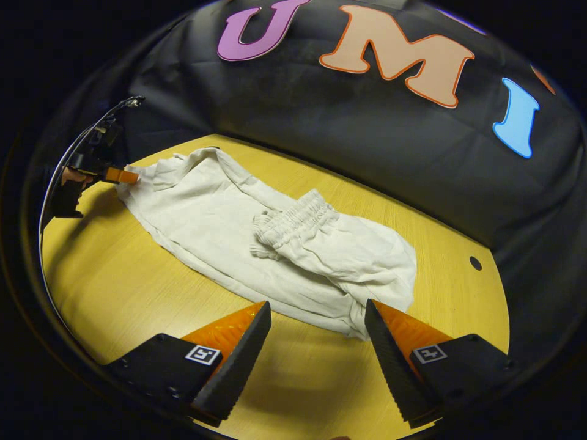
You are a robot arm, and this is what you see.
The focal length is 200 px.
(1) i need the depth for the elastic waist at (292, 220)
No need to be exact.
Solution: roughly 28 cm
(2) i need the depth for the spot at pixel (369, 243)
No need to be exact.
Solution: roughly 27 cm
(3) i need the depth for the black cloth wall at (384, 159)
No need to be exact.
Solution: roughly 47 cm
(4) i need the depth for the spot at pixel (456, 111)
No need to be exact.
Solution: roughly 29 cm
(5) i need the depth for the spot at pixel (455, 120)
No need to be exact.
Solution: roughly 30 cm
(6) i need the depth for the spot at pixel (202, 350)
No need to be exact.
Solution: roughly 7 cm
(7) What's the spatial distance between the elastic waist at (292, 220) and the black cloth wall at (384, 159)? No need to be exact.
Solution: roughly 37 cm
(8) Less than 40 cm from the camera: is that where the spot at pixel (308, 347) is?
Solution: yep
